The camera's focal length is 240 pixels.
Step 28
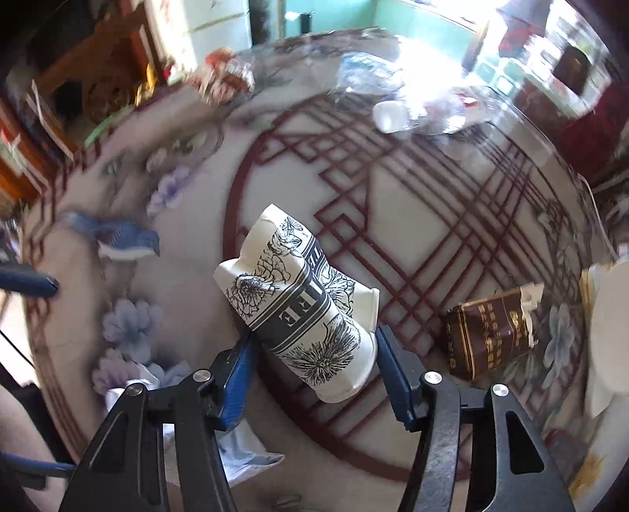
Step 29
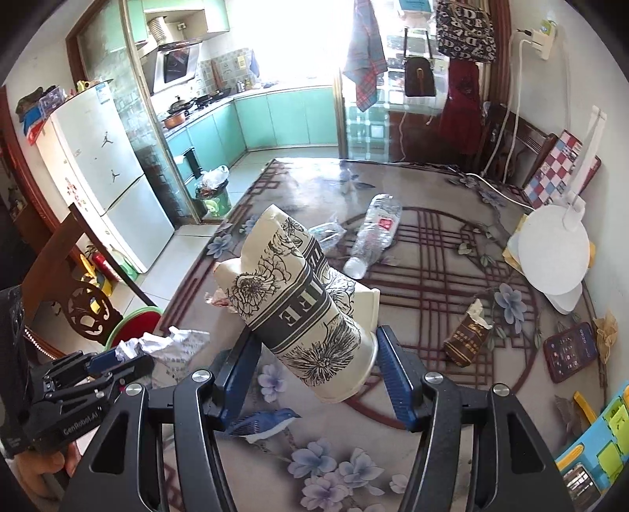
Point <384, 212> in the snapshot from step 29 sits 15.9 inches from the camera.
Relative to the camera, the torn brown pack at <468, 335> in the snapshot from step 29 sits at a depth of 10.6 inches.
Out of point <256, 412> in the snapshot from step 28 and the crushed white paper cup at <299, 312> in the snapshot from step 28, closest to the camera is the crushed white paper cup at <299, 312> in the snapshot from step 28.
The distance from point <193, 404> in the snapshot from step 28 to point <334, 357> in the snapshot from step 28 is 2.4 inches.
